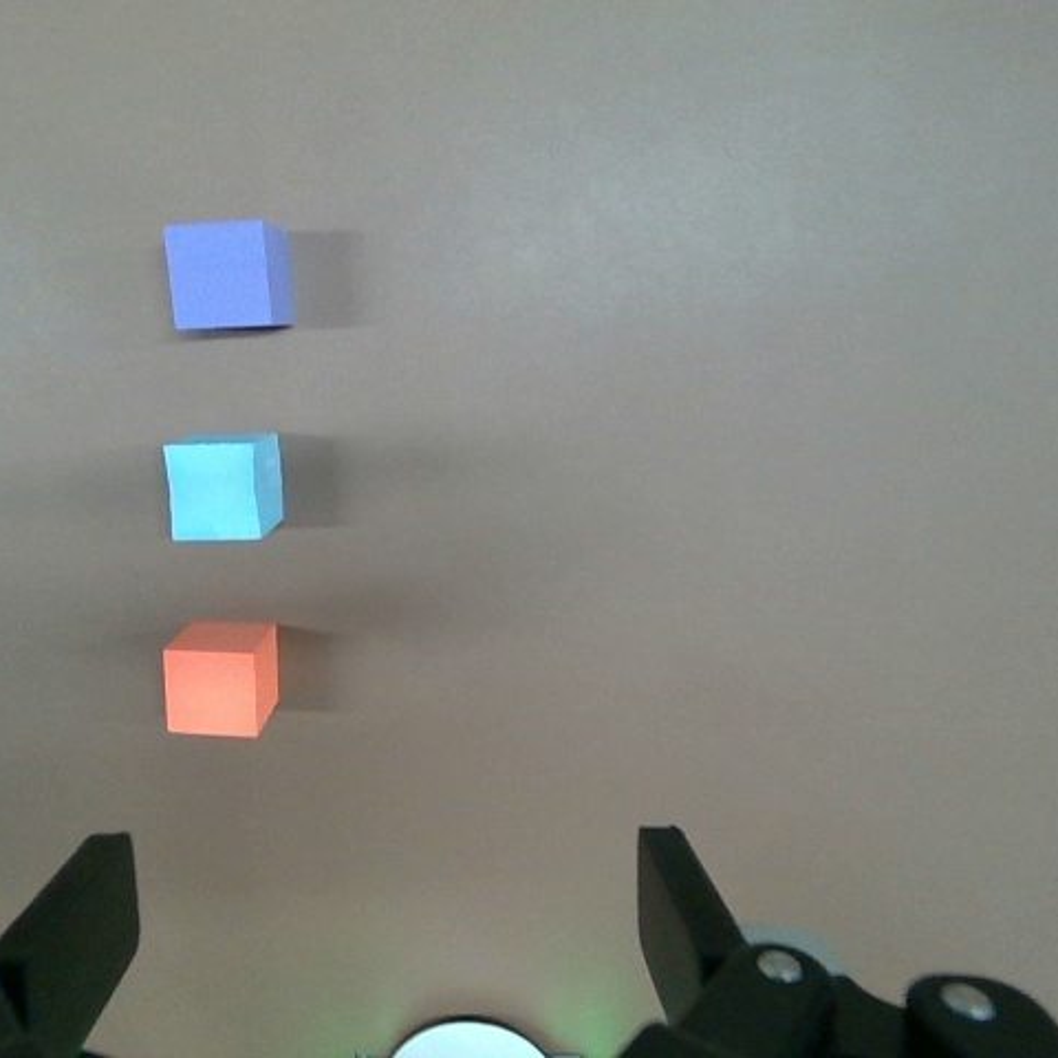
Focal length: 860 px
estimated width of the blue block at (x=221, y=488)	0.075 m
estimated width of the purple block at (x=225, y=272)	0.075 m
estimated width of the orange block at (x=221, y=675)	0.077 m
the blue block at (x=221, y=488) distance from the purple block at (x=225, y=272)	0.128 m
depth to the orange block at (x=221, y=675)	0.563 m
